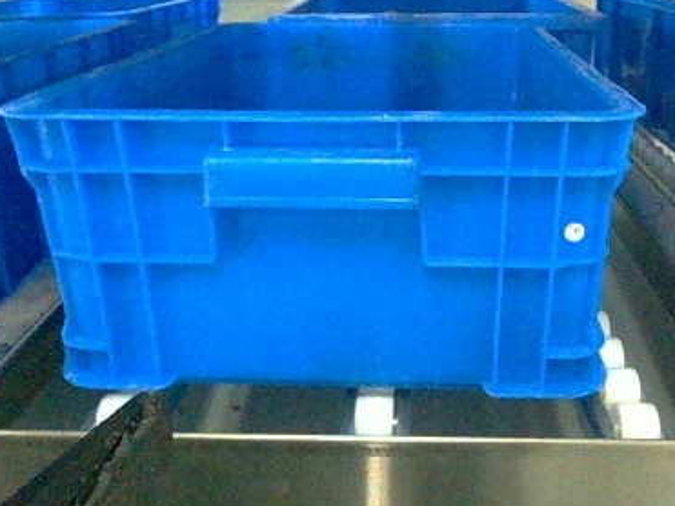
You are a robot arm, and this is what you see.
left or right from the fingertips to the large blue plastic crate at pixel (284,202) = Left
remaining gripper advance to the large blue plastic crate at pixel (284,202) = 9.2 inches
